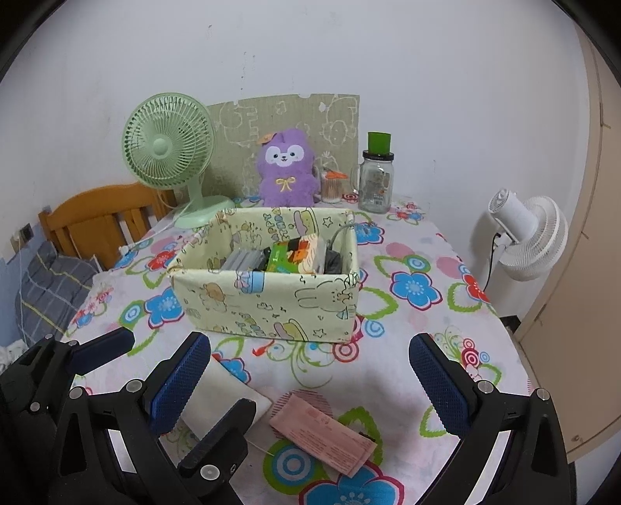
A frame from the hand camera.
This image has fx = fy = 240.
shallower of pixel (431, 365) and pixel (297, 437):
pixel (431, 365)
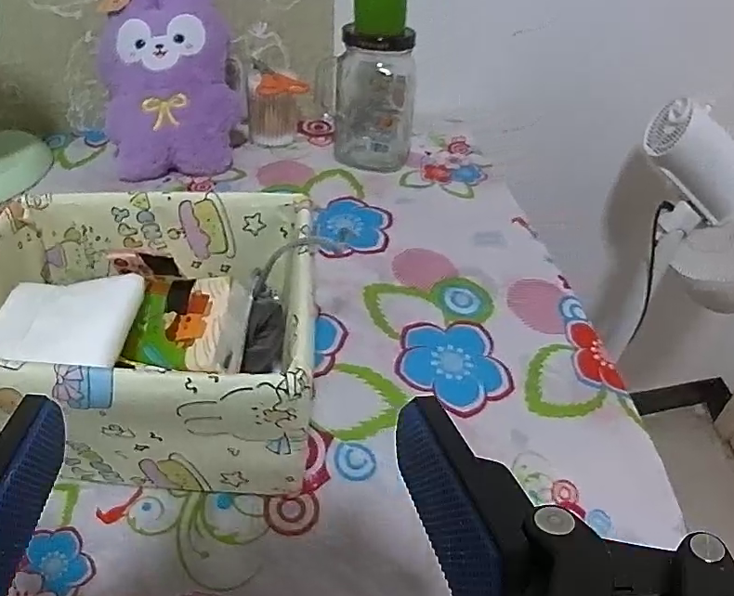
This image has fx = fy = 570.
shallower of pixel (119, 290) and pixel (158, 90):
pixel (119, 290)
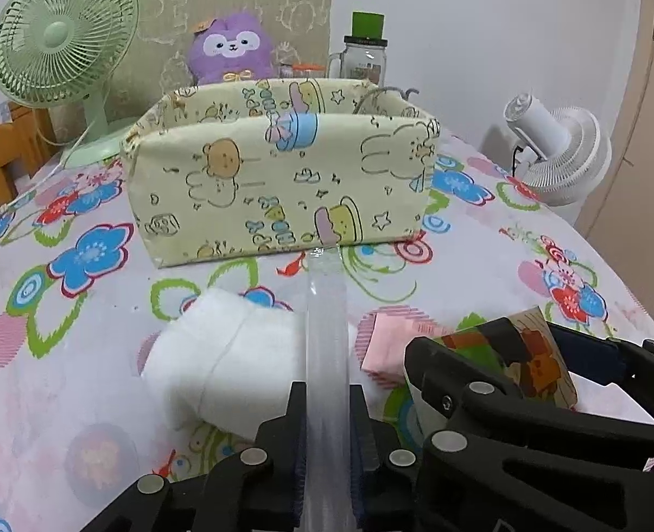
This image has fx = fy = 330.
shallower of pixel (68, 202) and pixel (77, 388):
pixel (77, 388)
